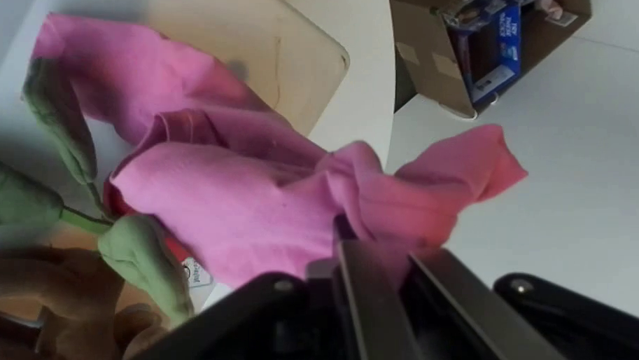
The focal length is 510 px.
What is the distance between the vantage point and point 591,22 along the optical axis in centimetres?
149.2

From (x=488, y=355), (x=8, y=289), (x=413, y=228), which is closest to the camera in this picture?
(x=488, y=355)

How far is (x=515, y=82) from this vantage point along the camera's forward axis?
1.518 meters

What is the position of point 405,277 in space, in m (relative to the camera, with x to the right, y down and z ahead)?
(0.022, 0.026, 0.138)

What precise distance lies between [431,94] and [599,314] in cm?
161.4

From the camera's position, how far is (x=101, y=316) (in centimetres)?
36.4

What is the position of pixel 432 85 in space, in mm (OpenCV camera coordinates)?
(345, -290, 1615)

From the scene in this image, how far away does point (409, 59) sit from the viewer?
162.5cm

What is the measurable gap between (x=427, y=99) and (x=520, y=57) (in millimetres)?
314

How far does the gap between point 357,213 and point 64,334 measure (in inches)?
12.05

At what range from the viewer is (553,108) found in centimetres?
140.2

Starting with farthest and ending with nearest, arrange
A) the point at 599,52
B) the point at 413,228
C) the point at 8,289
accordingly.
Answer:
the point at 599,52 > the point at 8,289 > the point at 413,228

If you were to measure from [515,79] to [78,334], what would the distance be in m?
1.421

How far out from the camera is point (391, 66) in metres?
0.654

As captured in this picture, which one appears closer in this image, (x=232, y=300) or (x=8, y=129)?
(x=232, y=300)

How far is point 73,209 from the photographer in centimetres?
35.0

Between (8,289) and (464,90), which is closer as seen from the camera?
(8,289)

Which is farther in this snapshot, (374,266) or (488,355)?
(374,266)

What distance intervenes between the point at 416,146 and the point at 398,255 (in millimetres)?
1520

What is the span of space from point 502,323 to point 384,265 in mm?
34

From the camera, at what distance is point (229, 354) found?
0.310ft

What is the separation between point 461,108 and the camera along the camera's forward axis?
5.136ft

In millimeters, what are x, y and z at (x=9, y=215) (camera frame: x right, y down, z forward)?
(-200, 23, 315)
